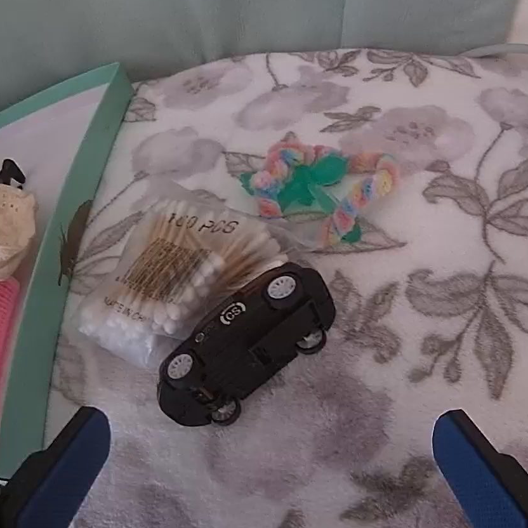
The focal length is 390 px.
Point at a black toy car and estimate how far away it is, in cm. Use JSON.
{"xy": [280, 317], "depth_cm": 13.6}
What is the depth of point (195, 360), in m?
0.128
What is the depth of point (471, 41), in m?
0.217
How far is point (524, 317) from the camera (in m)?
0.140
